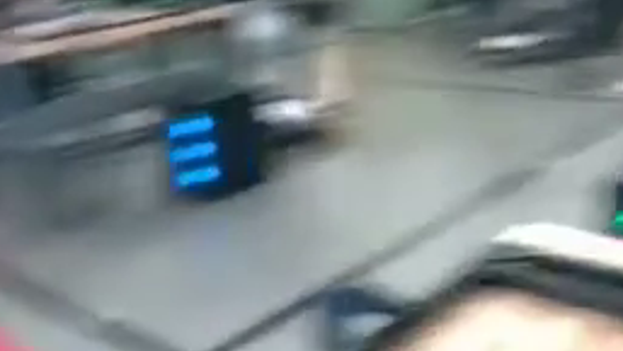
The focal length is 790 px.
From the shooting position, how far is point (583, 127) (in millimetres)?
4916

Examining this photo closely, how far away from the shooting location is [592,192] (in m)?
3.87

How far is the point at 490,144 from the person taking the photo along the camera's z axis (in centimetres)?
477.2

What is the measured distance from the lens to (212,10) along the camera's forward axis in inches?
166.04

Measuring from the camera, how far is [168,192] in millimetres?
4153

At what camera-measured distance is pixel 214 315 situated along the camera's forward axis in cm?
299.9

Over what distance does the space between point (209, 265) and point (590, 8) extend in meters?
3.56

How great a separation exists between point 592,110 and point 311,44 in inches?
78.17

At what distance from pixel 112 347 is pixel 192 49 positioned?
213.6 centimetres

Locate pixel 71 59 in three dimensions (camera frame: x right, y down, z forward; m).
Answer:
(-1.222, -0.583, 4.125)

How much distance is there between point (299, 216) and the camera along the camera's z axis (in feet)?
12.88

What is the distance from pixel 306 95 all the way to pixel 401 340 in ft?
15.15

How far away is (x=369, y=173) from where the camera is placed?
4.49m

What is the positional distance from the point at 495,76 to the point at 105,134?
309.2 centimetres

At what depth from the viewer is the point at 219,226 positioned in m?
3.92

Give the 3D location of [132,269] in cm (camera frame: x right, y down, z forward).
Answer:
(-79.7, 42.5, 349.3)

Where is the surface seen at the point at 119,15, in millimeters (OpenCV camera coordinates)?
(-962, -795, 4094)

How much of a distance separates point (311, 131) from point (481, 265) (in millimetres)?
4346
